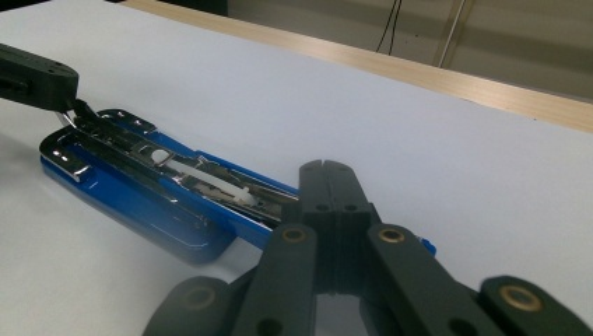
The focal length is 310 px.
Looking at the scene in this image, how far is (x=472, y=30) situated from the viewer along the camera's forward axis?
114.2cm

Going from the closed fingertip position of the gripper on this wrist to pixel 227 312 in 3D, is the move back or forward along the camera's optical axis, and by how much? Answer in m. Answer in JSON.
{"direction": "back", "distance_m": 0.063}

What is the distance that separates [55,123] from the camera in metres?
0.215

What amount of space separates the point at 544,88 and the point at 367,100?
127.1cm

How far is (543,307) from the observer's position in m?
0.049

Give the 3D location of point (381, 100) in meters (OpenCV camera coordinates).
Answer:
(0.069, -0.054, 0.245)

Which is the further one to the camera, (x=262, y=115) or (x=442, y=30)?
(x=442, y=30)

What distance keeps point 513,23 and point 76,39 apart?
131.0 cm

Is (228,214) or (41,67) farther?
(41,67)

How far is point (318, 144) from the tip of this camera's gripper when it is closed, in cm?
9.4

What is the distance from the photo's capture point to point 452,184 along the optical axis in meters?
0.179

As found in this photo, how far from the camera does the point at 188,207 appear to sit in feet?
0.448

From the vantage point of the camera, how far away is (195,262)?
0.452ft

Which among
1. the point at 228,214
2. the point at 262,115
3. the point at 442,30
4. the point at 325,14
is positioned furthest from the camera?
the point at 325,14

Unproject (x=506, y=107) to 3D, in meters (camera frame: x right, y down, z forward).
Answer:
(0.197, -0.056, 0.282)

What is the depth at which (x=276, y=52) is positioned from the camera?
30.9 cm

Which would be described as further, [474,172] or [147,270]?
[474,172]

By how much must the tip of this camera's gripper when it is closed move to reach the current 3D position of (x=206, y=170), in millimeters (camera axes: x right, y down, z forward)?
(-49, -5, 25)

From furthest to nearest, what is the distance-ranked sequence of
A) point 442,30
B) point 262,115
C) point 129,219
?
point 442,30
point 262,115
point 129,219

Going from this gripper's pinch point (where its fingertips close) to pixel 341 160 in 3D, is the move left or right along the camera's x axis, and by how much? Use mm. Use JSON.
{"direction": "right", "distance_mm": 20}

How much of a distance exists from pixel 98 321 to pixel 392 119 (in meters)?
0.207

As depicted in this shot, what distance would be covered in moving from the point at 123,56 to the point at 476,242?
33.1 cm

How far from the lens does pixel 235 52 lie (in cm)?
30.8

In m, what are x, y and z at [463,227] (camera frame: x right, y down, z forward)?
(0.087, 0.031, 0.156)

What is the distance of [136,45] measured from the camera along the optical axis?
317mm

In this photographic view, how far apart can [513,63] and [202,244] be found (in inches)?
54.74

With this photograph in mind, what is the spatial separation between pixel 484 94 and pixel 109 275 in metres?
0.338
